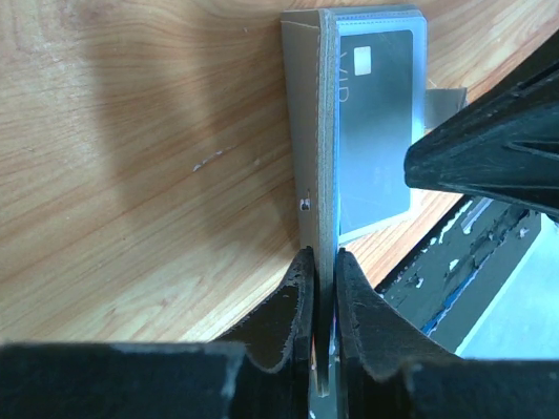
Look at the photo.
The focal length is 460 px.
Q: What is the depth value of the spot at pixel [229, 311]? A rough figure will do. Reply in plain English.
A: The camera is 185 mm from the spot at pixel [229, 311].
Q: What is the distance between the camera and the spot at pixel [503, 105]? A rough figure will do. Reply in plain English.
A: It's about 141 mm away.
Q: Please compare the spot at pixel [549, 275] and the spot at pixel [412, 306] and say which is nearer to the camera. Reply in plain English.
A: The spot at pixel [412, 306] is nearer.
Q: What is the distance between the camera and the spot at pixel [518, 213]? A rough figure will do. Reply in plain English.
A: It's roughly 369 mm from the lens.
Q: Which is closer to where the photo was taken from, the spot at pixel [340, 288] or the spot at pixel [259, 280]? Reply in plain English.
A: The spot at pixel [340, 288], by the look of it.
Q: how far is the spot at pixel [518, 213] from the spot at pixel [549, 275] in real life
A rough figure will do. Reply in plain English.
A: I get 160 mm.
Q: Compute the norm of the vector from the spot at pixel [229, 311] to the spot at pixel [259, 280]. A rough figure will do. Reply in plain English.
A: roughly 17 mm
